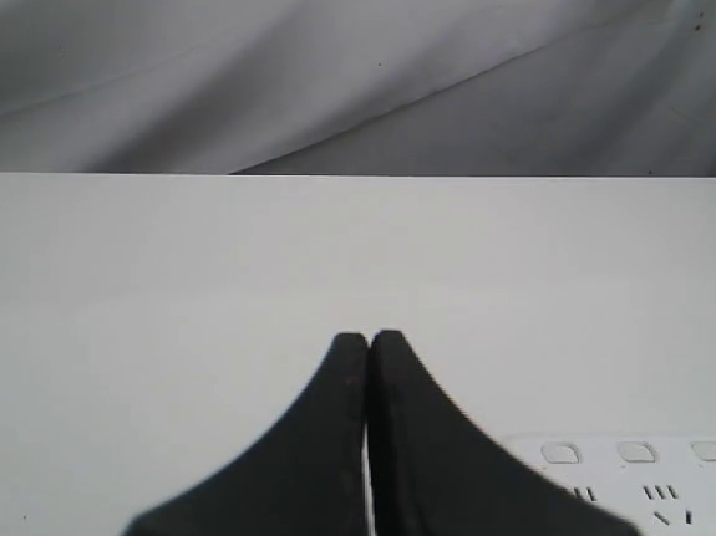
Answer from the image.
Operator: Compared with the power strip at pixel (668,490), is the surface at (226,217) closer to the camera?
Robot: No.
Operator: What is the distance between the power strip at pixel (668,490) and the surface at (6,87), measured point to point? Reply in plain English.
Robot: About 86.3 cm apart.
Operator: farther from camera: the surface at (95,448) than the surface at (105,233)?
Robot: No.
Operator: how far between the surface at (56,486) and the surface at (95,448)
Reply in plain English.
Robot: The distance is about 2.8 cm.
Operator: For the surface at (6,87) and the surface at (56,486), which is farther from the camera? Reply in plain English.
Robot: That would be the surface at (6,87).
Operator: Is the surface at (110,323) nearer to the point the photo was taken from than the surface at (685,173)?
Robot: Yes.
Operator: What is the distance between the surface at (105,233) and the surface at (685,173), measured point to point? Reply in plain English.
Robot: I get 98.5 cm.
